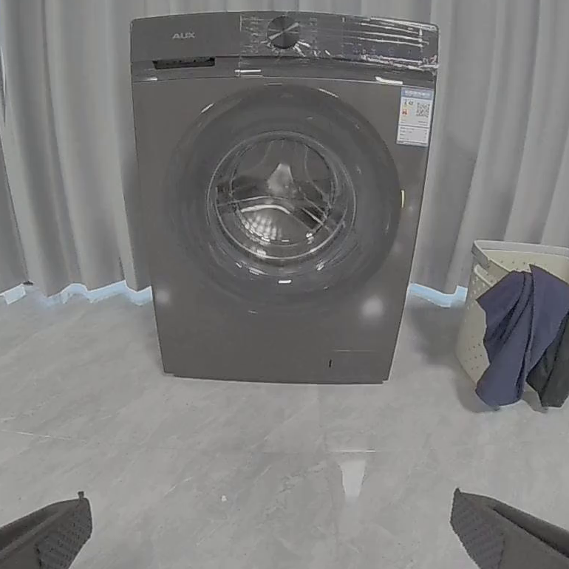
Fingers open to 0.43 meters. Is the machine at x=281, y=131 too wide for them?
Yes

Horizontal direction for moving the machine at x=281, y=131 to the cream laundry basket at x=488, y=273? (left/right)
Right

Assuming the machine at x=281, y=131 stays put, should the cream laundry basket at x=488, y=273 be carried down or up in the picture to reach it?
Up

